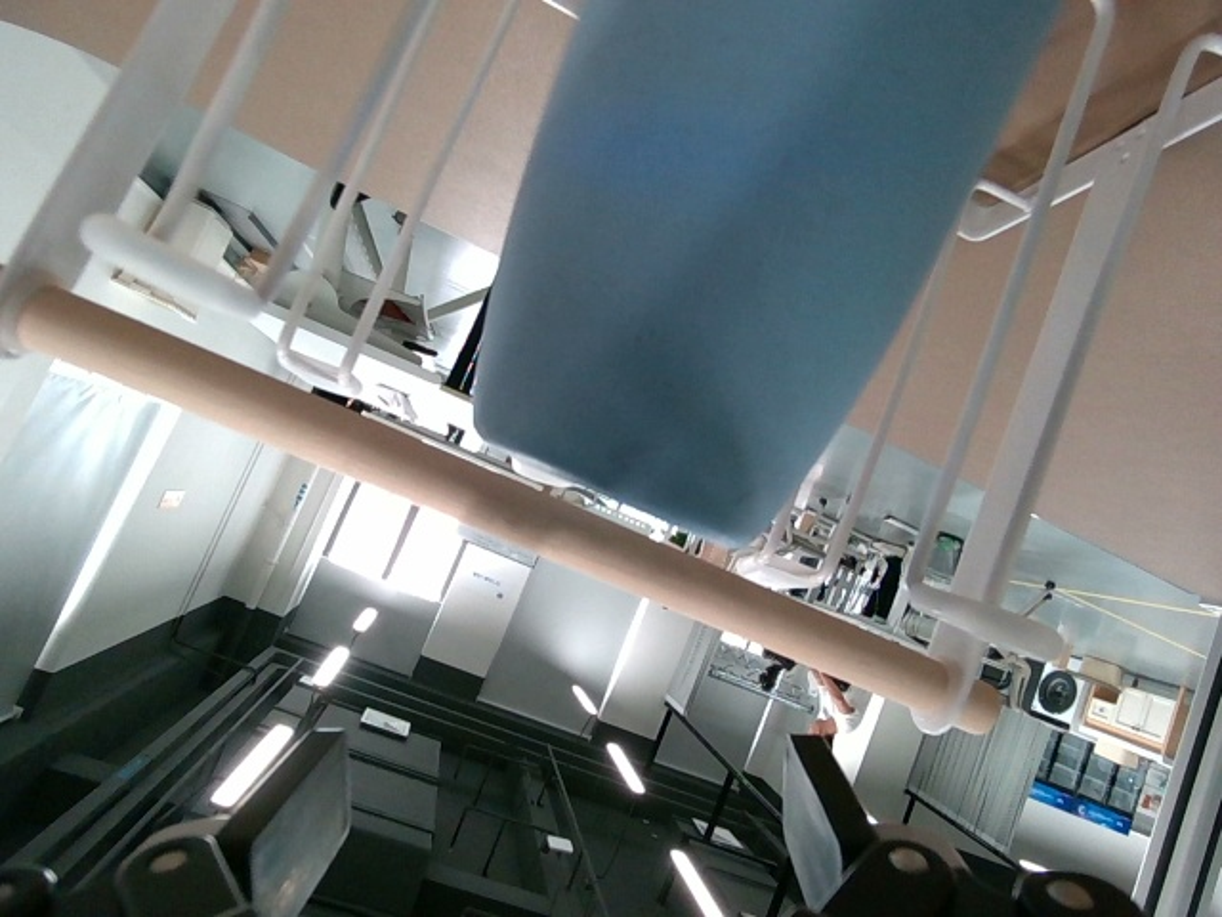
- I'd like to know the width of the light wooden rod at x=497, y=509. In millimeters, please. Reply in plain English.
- A gripper closing on the light wooden rod at x=497, y=509 needs an opening of about 12 mm.
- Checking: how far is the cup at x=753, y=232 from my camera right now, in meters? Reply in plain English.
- Looking through the camera, the cup at x=753, y=232 is about 0.104 m away.
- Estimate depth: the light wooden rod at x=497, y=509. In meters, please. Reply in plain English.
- The range from the camera to the light wooden rod at x=497, y=509 is 0.159 m.
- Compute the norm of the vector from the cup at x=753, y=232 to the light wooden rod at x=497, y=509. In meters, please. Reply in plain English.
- The segment joining the cup at x=753, y=232 and the light wooden rod at x=497, y=509 has a length of 0.083 m.
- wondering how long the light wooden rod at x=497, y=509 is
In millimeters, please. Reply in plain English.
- Measured along its longest side, the light wooden rod at x=497, y=509 is about 218 mm.
